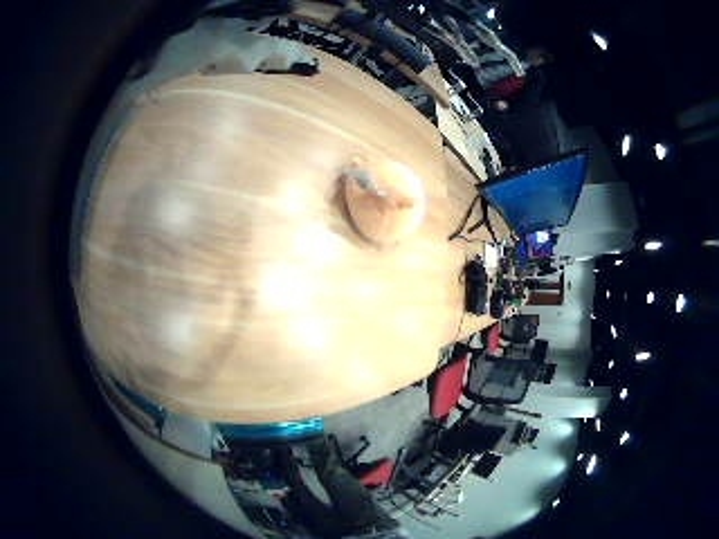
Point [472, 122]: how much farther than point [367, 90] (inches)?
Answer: Approximately 23 inches.
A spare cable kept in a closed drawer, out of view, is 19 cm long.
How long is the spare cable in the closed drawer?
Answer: The spare cable is 19 cm long.
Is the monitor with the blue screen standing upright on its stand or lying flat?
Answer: The monitor is standing upright on its stand.
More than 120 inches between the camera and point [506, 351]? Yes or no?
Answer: No
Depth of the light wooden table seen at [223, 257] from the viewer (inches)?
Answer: I'd say 6 inches.
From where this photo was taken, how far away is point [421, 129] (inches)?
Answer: Roughly 17 inches.
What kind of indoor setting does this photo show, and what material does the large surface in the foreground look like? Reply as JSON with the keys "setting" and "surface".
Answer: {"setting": "office or lab", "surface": "light wood"}
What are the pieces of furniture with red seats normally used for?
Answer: They are chairs, which are normally used for sitting on.
